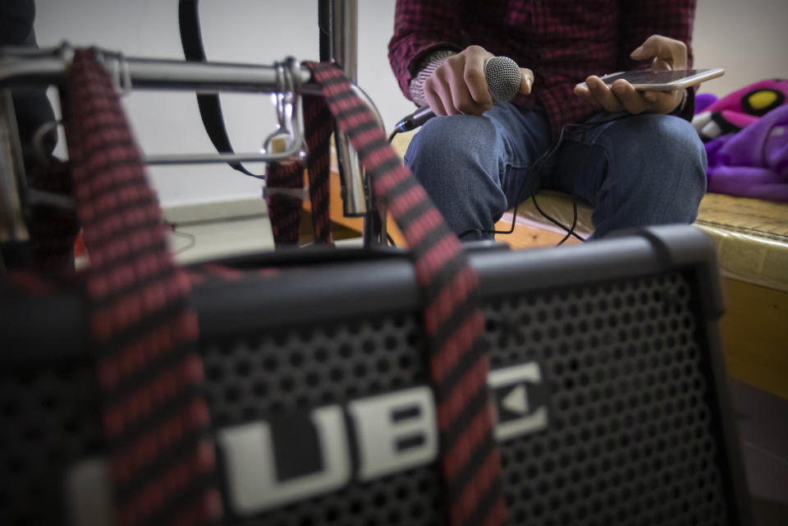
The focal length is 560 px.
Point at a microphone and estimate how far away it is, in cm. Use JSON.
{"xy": [496, 83], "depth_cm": 56.0}
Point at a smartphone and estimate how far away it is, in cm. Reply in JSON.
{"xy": [663, 79], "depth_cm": 62.0}
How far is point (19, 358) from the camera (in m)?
0.243
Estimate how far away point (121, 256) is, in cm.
25.1
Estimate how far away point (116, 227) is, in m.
0.257
